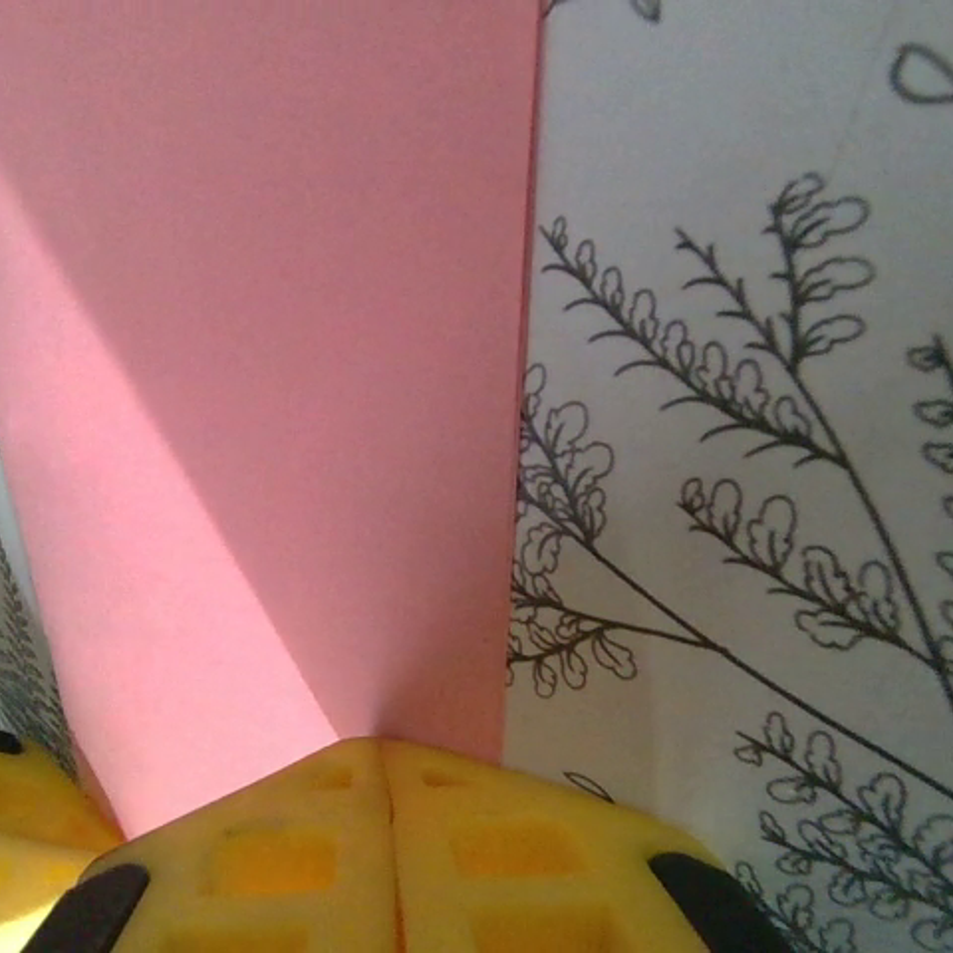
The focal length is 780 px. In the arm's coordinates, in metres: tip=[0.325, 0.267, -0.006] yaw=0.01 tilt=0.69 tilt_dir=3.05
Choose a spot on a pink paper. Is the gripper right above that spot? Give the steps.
Pink paper: pixel (237, 219)
Where the gripper would land: (400, 771)
Gap right in the image ~ -0.018 m
Gap up in the image ~ 0.063 m
Image right, in the arm's axes = (cos(yaw), sin(yaw)) = (cos(0.01), sin(0.01)) = (1.000, 0.010)
Image up, in the arm's axes = (-sin(yaw), cos(yaw)) = (-0.010, 1.000)
Move = gap right * image right + gap up * image up = -0.018 * (1.000, 0.010) + 0.063 * (-0.010, 1.000) = (-0.019, 0.063) m
Goal = tip + move = (0.325, 0.267) + (-0.019, 0.063) = (0.306, 0.330) m
Length of the move = sqrt((-0.019)**2 + 0.063**2) = 0.066 m
Lined up (within 0.02 m)? 0.066 >= 0.02, so no
